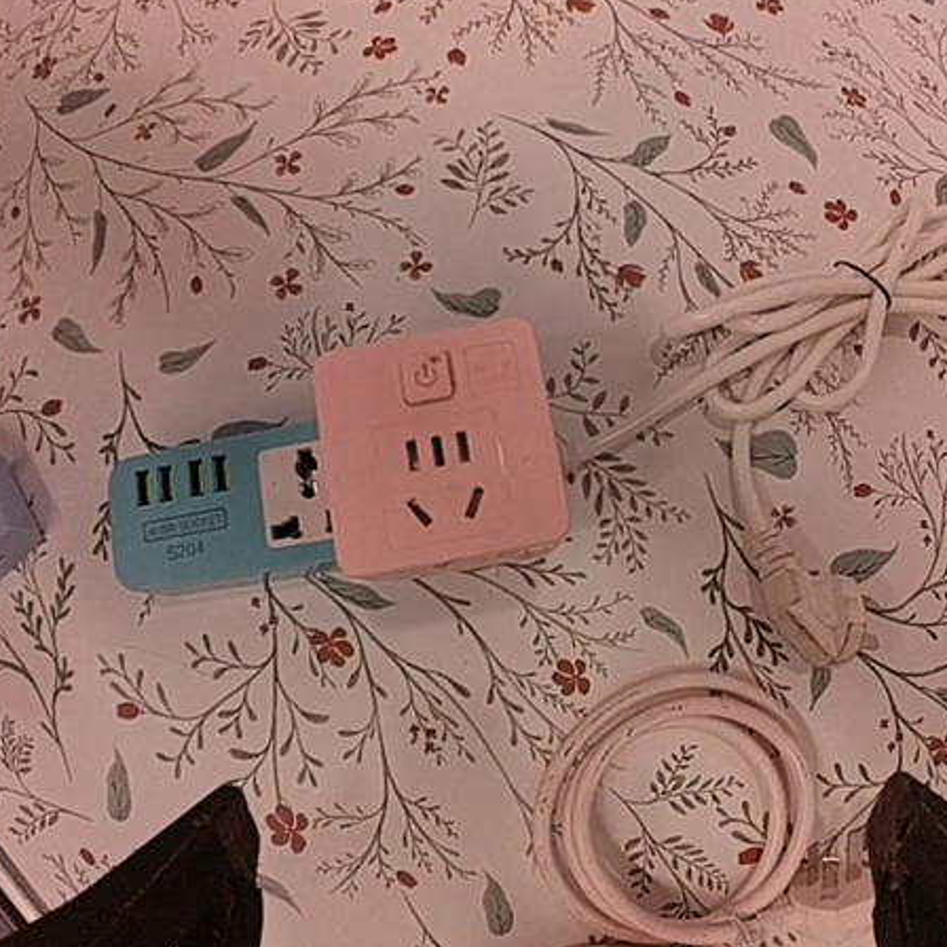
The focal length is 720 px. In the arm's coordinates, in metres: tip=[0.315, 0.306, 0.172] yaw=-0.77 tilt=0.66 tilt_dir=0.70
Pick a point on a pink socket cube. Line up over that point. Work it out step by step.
Pink socket cube: pixel (440, 459)
Spot straight below the gripper: (527, 709)
Error right in the picture: about -0.023 m
Error up in the picture: about 0.071 m
Picture right, in the arm's axes = (cos(yaw), sin(yaw)) = (cos(-0.77), sin(-0.77)) = (0.718, -0.696)
Picture up, in the arm's axes = (-sin(yaw), cos(yaw)) = (0.696, 0.718)
Move = error right * picture right + error up * picture up = -0.023 * (0.718, -0.696) + 0.071 * (0.696, 0.718) = (0.033, 0.067) m
Target = tip + move = (0.315, 0.306) + (0.033, 0.067) = (0.348, 0.373) m
Distance to move = sqrt(0.033^2 + 0.067^2) = 0.075 m
Lined up already (within 0.02 m)? 0.075 >= 0.02, so no
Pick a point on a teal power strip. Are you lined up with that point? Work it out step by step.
Teal power strip: pixel (220, 512)
Spot straight below the gripper: (527, 709)
Error right in the picture: about -0.104 m
Error up in the picture: about 0.067 m
Picture right, in the arm's axes = (cos(yaw), sin(yaw)) = (cos(-0.77), sin(-0.77)) = (0.718, -0.696)
Picture up, in the arm's axes = (-sin(yaw), cos(yaw)) = (0.696, 0.718)
Move = error right * picture right + error up * picture up = -0.104 * (0.718, -0.696) + 0.067 * (0.696, 0.718) = (-0.028, 0.120) m
Target = tip + move = (0.315, 0.306) + (-0.028, 0.120) = (0.287, 0.426) m
Distance to move = sqrt((-0.028)^2 + 0.120^2) = 0.123 m
Lined up (within 0.02 m)? 0.123 >= 0.02, so no
